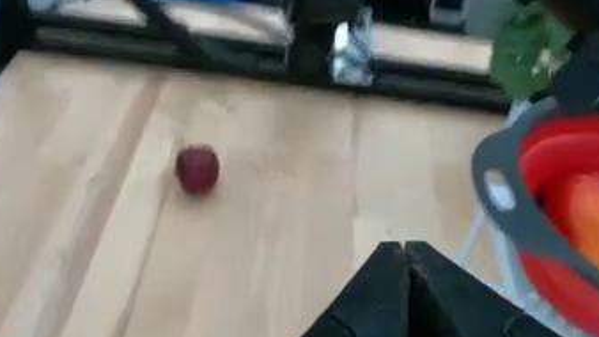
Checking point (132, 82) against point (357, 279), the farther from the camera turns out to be point (132, 82).
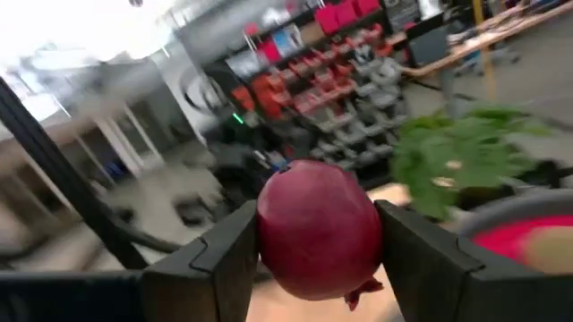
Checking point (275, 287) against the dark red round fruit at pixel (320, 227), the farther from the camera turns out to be point (275, 287).
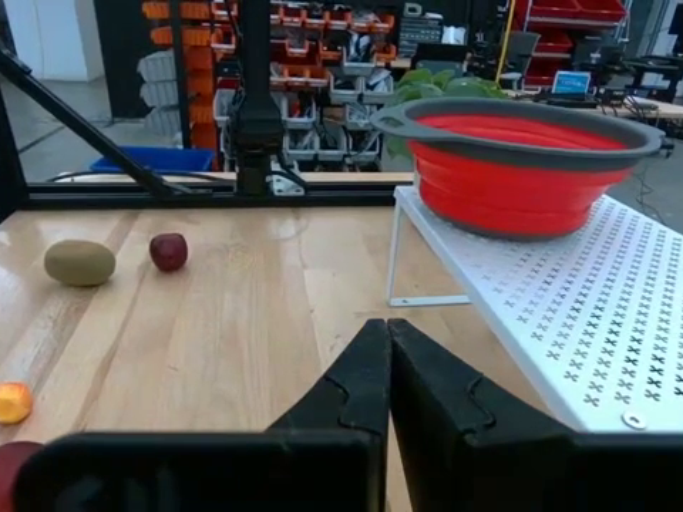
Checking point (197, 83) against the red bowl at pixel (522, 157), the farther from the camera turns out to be point (197, 83).
